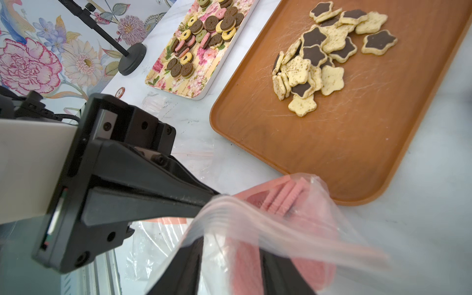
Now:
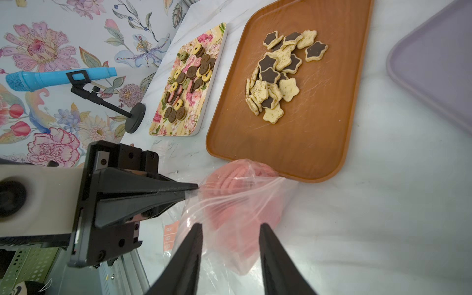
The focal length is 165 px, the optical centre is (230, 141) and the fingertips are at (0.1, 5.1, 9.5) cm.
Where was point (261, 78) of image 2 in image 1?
[302, 55]
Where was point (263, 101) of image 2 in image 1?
[296, 85]
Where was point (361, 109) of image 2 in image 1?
[420, 133]
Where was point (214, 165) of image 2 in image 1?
[214, 143]
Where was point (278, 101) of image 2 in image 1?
[315, 91]
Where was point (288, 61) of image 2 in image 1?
[341, 45]
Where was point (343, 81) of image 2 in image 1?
[407, 92]
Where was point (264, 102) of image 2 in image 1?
[296, 87]
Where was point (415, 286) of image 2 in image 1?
out of view
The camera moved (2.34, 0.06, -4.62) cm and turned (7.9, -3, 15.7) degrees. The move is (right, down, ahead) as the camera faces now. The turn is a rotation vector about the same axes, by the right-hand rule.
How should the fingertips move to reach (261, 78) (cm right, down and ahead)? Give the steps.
Match in image 1: (302, 55)
Lens distortion: small, but non-square pixels can throw off triangulation
Depth by eye ≈ 24.7 cm
Right of the camera ≈ 4.6 cm
Down from the camera ≈ -8.8 cm
Offset = (right, down, depth) − fingertips = (4.6, -8.8, 24.7) − (0.1, 5.1, 9.5) = (4.5, -13.9, 15.2) cm
Would the fingertips close on that exact spot? no
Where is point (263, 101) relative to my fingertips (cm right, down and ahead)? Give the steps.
Match in image 1: (296, 85)
Lens distortion: small
Without the rotation = (296, 85) rotated by (-7.9, 3, -15.7) degrees = (289, 92)
Shift in x = 289 − 263 = 26 px
Pixels from centre = 289 − 230 = 59 px
Depth = (focal length × move right − pixels from centre × move ahead) ÷ shift = (165 × 2.34 − 59 × (-4.62)) ÷ 26 = (386.1 − (-272.58)) ÷ 26 = 658.68 ÷ 26 = 25.3 cm
Right of the camera ≈ 5.1 cm
Down from the camera ≈ -5.7 cm
Offset = (right, down, depth) − fingertips = (5.1, -5.7, 25.3) − (0.1, 5.1, 9.5) = (5.0, -10.8, 15.8) cm
Would the fingertips close on that exact spot? no
